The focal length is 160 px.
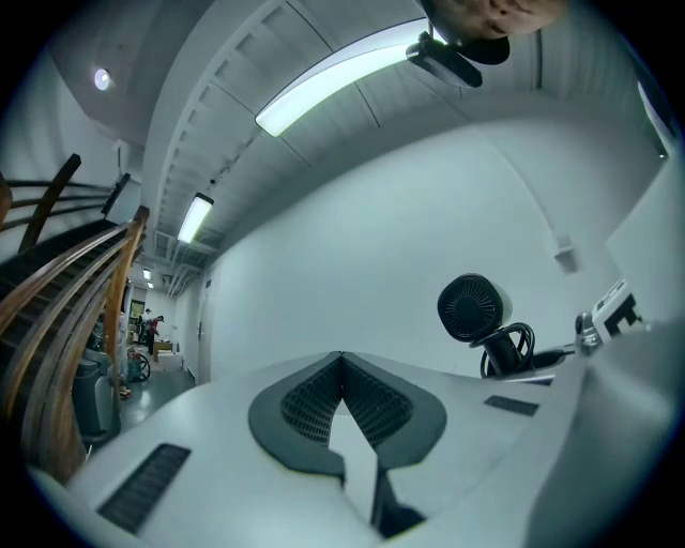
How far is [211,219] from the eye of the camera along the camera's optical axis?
2.038 meters

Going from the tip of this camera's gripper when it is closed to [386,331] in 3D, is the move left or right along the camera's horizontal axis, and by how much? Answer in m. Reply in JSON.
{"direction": "right", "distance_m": 0.183}

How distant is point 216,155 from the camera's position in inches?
45.29

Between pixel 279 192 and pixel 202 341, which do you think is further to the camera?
pixel 202 341

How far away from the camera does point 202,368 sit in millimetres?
1848

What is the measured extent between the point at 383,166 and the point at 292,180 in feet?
3.474

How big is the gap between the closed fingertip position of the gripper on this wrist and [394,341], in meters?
0.596

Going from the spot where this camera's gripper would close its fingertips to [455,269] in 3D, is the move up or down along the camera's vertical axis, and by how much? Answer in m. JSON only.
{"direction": "up", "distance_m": 0.070}

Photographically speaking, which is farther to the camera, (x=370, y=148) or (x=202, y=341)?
(x=202, y=341)

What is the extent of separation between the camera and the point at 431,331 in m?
0.553

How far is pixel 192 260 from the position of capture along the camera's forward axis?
2903 mm

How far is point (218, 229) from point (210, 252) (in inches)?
19.74

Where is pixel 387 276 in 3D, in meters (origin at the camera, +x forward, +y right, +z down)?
(0.720, 0.210, 0.015)

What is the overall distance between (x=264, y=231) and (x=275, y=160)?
0.731 metres

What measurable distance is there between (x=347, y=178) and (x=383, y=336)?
1061 millimetres

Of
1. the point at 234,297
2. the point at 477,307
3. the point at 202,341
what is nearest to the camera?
the point at 477,307

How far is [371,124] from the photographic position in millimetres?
1055

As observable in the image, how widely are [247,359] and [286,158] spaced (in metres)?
1.873

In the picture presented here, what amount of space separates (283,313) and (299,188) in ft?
3.726

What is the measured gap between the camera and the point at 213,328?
5.914 feet

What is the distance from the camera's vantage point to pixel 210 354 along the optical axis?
172.1 centimetres

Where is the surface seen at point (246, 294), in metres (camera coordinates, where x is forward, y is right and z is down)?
(1.416, -0.911, 0.207)

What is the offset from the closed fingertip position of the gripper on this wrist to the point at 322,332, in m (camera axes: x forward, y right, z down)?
(0.718, -0.109, 0.261)

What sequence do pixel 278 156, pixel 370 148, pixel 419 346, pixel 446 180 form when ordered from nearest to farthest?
1. pixel 419 346
2. pixel 446 180
3. pixel 370 148
4. pixel 278 156

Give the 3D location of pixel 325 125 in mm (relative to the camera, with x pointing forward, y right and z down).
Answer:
(1058, -130, -1221)

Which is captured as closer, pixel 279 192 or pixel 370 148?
pixel 370 148

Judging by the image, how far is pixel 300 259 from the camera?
43.06 inches
